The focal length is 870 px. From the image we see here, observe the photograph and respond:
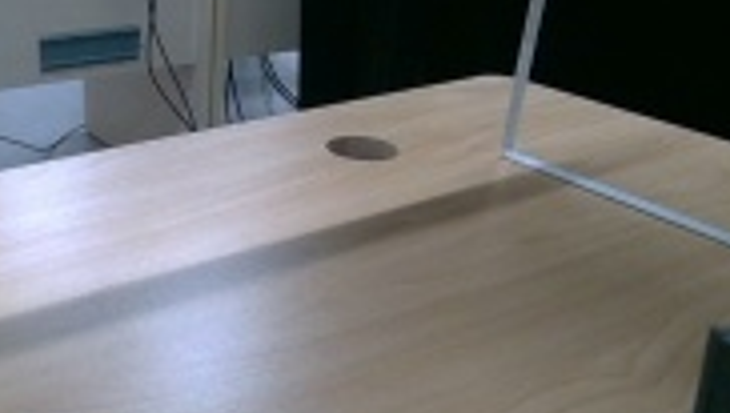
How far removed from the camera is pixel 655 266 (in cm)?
50.0

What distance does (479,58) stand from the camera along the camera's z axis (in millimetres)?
1552

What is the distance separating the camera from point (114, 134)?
204.5 centimetres

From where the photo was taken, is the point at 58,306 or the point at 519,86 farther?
the point at 519,86

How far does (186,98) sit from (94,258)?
4.763 ft

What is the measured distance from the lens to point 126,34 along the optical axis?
1.694m

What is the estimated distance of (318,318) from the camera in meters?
0.407

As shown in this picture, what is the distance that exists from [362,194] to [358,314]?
0.513 ft

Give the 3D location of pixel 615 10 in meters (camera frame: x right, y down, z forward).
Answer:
(0.283, -0.225, 1.130)

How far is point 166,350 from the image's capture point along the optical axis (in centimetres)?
36.5

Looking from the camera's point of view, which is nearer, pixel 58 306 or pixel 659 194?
pixel 58 306

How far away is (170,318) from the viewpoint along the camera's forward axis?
0.393 metres

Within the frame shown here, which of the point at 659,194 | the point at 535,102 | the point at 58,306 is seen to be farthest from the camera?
the point at 535,102

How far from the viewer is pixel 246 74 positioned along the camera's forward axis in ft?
6.828

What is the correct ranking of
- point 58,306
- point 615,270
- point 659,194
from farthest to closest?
point 659,194 > point 615,270 > point 58,306

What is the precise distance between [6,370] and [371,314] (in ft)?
0.557

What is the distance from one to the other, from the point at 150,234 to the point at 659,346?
0.851ft

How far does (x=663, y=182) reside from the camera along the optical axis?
627mm

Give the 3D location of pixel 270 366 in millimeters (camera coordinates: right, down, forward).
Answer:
(-40, 68, 363)

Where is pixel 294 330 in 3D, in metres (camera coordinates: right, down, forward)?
(-0.033, 0.056, 0.394)

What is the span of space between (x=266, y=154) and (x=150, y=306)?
237 millimetres

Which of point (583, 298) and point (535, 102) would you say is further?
point (535, 102)

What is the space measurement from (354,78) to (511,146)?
3.654ft
